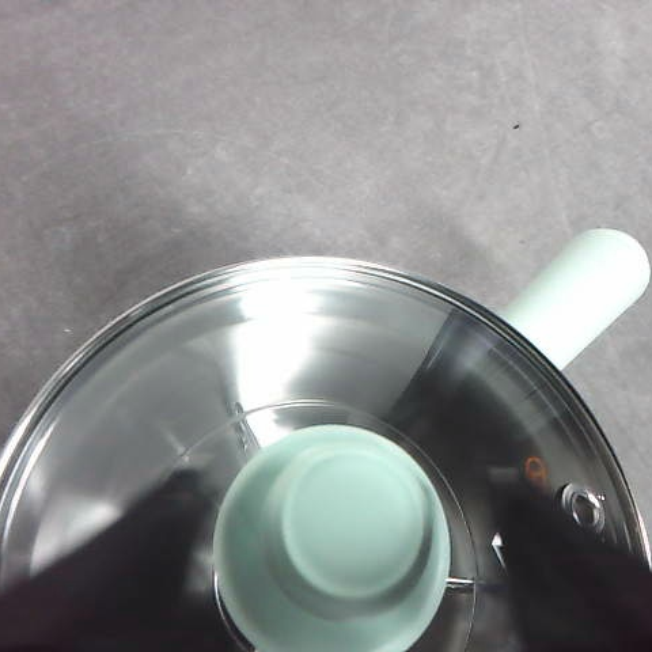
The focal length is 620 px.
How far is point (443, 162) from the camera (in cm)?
38.7
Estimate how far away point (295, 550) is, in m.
0.105
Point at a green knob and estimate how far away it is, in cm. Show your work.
Location: (334, 531)
Edges: (213, 538), (450, 538)
Size in pixels = 450 - 213 = 237 px
True size ≈ 4.4 cm
Distance = focal length × true size / size in pixels = 620 × 4.4 / 237 = 11.5 cm
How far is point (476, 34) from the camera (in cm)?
44.0
